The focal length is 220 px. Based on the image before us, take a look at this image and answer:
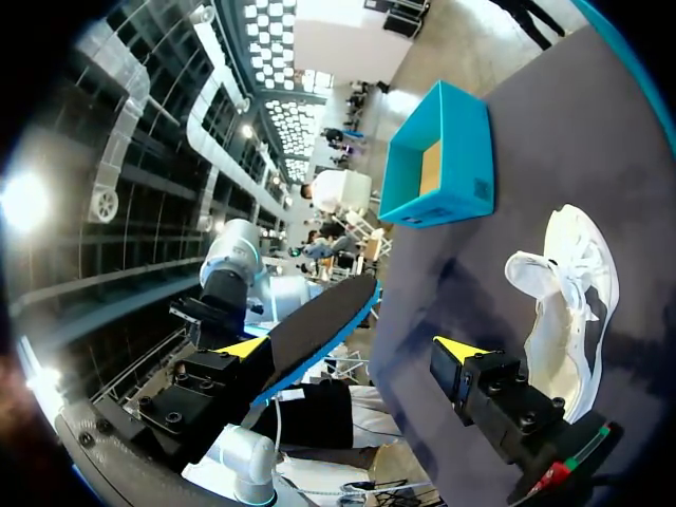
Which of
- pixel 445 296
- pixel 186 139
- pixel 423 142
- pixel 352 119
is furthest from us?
pixel 352 119

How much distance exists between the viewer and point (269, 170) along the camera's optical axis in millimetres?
7273

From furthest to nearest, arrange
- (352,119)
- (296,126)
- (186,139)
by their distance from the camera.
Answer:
(296,126) → (352,119) → (186,139)

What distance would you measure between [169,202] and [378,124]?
551.9 cm

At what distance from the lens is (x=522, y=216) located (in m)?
0.303

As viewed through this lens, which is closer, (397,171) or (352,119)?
(397,171)

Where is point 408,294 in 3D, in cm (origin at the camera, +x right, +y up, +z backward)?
(18.5, -11.4, -71.8)

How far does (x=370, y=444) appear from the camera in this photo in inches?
31.97

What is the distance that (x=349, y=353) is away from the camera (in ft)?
13.155

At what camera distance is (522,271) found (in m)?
0.164

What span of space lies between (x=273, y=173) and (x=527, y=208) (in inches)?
326.45

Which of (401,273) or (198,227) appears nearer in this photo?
(401,273)

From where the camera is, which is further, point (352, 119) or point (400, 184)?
point (352, 119)

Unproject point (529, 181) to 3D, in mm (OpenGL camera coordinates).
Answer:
(313, 139, -283)

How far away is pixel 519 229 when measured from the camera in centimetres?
31.0

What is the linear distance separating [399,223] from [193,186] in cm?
638.5

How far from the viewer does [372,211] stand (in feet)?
9.358

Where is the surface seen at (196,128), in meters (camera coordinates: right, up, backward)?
(-3.771, 3.185, -3.691)

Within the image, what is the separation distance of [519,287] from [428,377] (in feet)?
1.411

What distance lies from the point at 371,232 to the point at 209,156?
5.211 m

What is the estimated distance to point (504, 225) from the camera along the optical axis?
0.348 metres

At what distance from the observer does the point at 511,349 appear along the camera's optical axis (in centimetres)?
27.9

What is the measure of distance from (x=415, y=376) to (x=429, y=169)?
653 millimetres
